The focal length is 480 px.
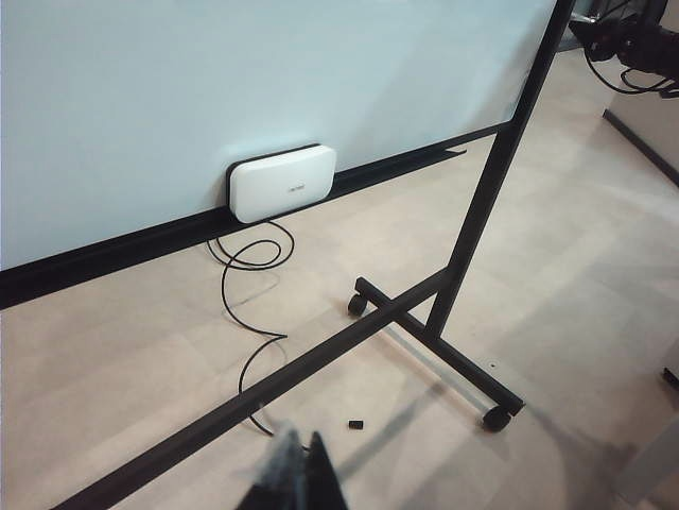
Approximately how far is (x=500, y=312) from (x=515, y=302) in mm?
85

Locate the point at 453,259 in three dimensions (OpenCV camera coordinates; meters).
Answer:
(0.233, 0.008, 1.070)

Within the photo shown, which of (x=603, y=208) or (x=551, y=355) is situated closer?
(x=551, y=355)

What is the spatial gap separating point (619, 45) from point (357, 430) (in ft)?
2.877

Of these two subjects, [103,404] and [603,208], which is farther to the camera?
[603,208]

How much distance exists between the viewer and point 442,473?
40.59 inches

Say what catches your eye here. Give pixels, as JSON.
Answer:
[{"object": "black cable", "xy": [234, 318]}, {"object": "wheeled stand", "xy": [424, 318]}]

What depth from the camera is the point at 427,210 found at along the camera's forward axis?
1.929 m

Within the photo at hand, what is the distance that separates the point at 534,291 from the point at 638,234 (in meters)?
0.751

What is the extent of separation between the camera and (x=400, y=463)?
1.034m

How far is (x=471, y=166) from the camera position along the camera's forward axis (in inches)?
92.23

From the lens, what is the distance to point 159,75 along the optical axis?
0.372m

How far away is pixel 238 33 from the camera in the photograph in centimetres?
39.8

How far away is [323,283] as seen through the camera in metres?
1.464

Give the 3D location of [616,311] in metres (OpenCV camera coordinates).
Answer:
(0.870, 0.181, 1.571)

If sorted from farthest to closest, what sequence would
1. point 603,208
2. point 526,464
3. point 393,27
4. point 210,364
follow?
1. point 603,208
2. point 210,364
3. point 526,464
4. point 393,27

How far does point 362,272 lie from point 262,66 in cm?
113.3

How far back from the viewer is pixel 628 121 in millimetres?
2901
